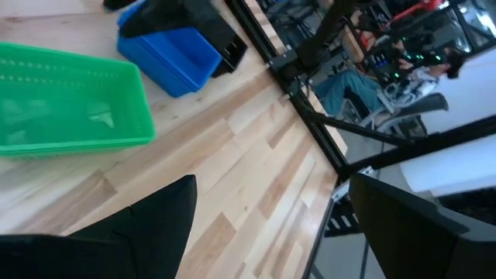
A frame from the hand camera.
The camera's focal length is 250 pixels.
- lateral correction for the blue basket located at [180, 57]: Left
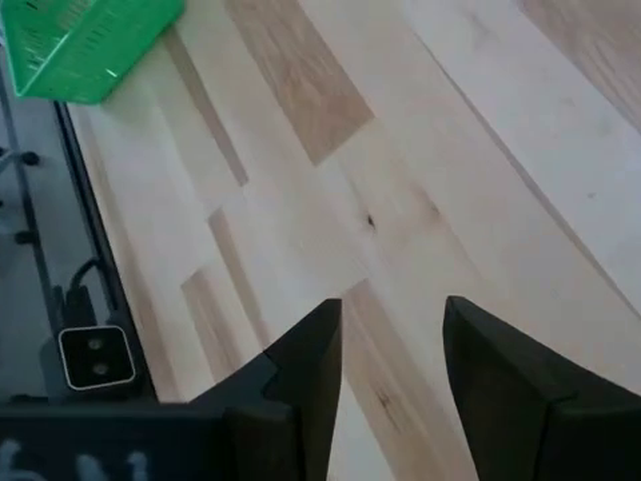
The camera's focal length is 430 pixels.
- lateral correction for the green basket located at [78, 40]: Left
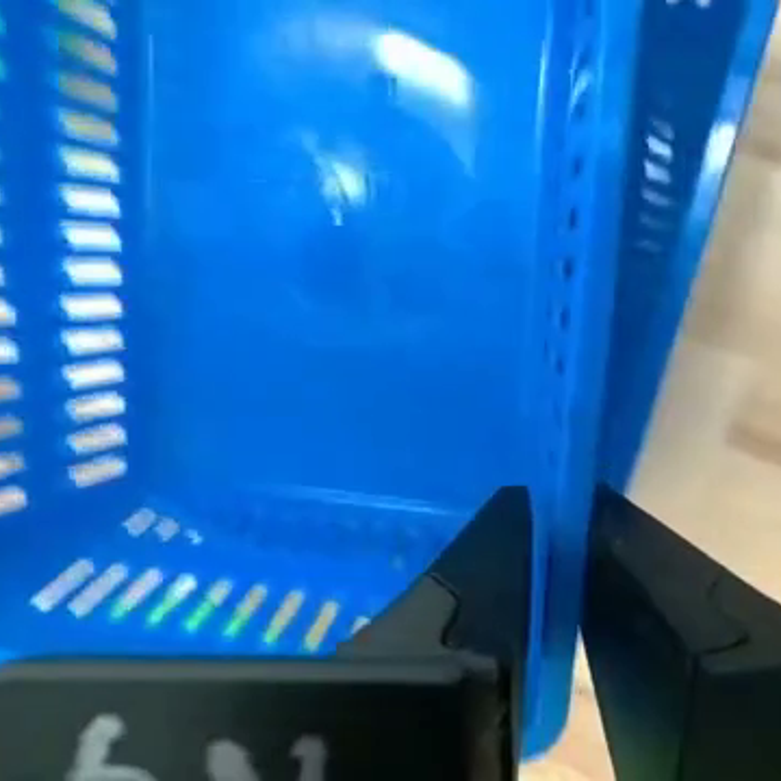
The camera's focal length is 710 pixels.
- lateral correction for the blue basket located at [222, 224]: Left
